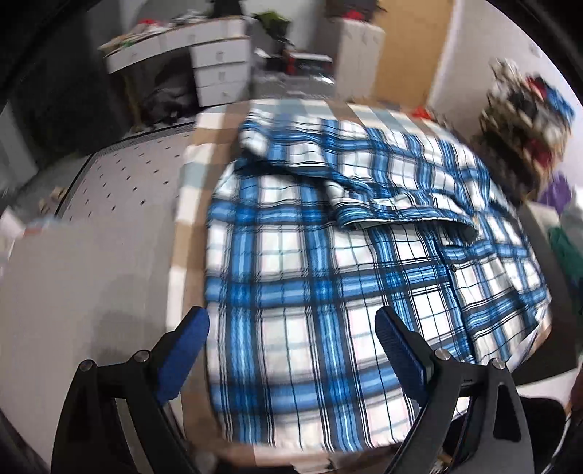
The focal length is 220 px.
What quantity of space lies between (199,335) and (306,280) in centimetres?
14.1

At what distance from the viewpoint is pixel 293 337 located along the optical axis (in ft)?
0.630

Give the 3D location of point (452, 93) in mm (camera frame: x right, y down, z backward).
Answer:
(1490, -1434, -1270)

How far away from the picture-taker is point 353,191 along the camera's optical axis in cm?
26.9

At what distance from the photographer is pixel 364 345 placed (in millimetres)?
190

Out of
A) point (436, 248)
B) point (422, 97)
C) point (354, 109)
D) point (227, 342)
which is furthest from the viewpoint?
point (422, 97)

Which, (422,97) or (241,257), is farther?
(422,97)

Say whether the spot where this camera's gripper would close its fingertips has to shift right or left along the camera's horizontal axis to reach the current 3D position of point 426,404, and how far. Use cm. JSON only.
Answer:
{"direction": "right", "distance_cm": 4.0}

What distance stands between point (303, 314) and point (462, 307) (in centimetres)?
20.1

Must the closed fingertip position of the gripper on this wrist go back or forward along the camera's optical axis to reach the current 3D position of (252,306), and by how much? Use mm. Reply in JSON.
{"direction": "forward", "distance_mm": 73}

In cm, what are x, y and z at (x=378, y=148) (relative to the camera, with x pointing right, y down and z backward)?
(13.1, -14.9, -29.3)

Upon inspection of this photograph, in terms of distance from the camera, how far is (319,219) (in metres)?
0.260

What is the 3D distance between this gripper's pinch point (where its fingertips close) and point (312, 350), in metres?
0.082

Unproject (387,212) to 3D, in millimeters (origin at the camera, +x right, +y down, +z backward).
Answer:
(117, -43, -249)

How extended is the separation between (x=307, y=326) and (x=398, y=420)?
13.4cm

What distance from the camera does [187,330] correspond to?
85 millimetres

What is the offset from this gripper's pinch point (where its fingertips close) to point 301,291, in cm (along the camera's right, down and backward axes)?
(1.1, 0.7, -8.6)

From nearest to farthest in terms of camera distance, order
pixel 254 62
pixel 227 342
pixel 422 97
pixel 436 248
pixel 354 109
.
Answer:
pixel 227 342 < pixel 436 248 < pixel 354 109 < pixel 254 62 < pixel 422 97

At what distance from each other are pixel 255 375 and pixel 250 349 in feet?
0.082

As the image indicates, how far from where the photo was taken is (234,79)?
1104 millimetres

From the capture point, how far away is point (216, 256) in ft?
0.730

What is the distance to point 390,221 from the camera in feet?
0.784

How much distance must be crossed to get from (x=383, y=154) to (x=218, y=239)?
25.9 centimetres

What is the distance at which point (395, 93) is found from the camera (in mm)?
1571

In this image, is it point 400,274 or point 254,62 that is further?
point 254,62

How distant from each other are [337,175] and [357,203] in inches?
1.81

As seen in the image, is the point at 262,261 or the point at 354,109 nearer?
the point at 262,261
